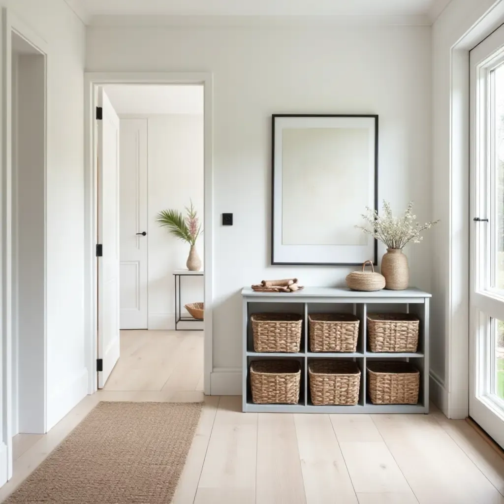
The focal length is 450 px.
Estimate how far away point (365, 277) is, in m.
2.846
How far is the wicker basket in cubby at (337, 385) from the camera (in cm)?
279.5
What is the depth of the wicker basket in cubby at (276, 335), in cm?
279.7
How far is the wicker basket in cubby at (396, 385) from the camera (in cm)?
279.1
